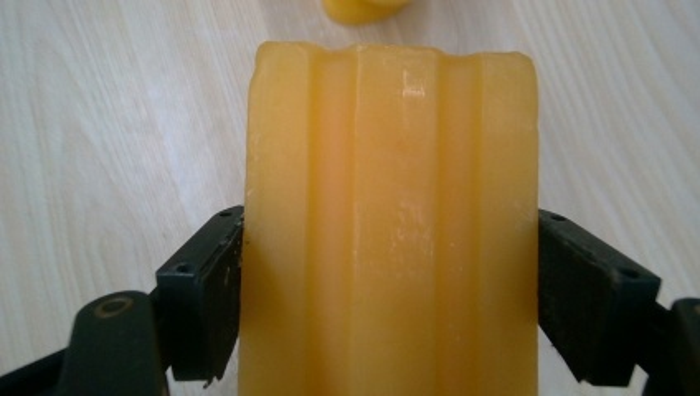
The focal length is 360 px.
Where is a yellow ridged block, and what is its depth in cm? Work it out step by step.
Pixel: (390, 291)
Endpoints: (246, 219), (535, 222)
Size in pixels = √((535 − 246)² + (222 − 219)²) = 289 px
True size ≈ 6.7 cm
Distance = focal length × true size / size in pixels = 360 × 6.7 / 289 = 8.3 cm
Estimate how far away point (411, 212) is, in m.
0.08
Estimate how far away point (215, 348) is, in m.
0.07
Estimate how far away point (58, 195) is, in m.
0.16
